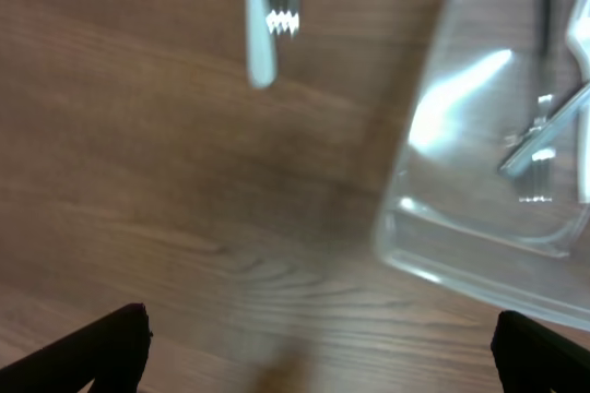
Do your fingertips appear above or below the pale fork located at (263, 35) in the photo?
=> below
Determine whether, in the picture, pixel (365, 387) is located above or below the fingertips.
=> below
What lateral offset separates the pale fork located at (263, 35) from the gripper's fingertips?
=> left 1.9 inches
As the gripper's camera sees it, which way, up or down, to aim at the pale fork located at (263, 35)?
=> up
